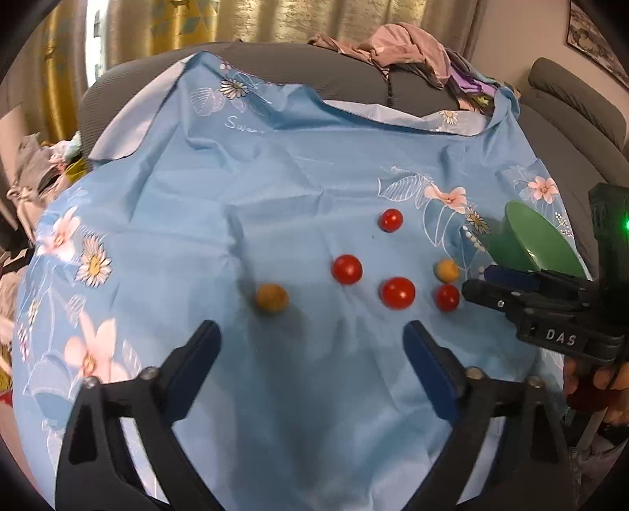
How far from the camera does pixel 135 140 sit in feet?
1.11

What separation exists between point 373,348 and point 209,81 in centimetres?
51.6

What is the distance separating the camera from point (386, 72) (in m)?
0.48

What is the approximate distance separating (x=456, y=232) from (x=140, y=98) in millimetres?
583

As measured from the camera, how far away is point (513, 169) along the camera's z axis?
0.54m

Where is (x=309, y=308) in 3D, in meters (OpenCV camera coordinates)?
(-0.005, 0.044, 0.206)

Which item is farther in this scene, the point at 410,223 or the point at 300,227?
the point at 410,223

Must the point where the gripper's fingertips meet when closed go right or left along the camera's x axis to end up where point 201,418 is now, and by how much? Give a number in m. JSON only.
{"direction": "left", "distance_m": 0.081}

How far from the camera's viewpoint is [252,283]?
0.682 ft

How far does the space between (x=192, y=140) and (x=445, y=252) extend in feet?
1.40

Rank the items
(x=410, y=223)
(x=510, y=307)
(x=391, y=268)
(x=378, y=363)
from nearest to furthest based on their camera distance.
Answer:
1. (x=510, y=307)
2. (x=378, y=363)
3. (x=391, y=268)
4. (x=410, y=223)

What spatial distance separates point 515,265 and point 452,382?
0.24 metres

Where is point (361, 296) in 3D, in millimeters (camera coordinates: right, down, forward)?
(43, 37, 221)

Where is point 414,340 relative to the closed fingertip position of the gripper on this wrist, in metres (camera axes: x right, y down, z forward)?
(0.043, 0.002, -0.036)

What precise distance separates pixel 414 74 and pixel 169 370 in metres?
0.78

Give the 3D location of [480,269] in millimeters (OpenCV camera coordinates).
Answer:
(196, 15, 238)

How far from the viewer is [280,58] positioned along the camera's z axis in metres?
0.39

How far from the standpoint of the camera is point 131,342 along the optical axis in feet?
0.49

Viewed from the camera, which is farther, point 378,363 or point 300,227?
point 300,227

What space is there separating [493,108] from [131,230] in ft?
3.10

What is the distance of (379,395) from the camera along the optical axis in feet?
0.53

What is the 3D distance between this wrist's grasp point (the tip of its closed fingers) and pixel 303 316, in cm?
7.1

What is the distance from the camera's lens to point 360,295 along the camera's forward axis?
0.22 metres

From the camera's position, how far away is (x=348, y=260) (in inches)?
8.67

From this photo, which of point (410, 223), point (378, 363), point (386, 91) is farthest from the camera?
point (386, 91)

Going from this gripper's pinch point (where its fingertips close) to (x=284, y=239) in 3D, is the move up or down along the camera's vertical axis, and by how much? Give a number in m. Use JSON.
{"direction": "up", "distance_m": 0.053}

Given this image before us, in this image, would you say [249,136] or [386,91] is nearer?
[249,136]
